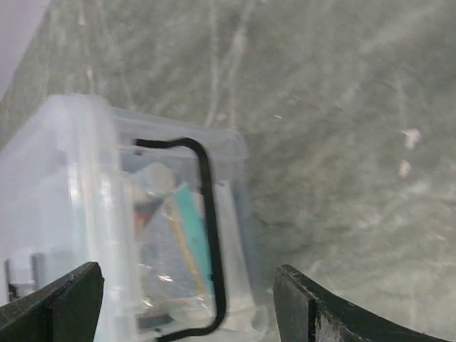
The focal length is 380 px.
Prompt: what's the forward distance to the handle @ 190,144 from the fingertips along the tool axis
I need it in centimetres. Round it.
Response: 9

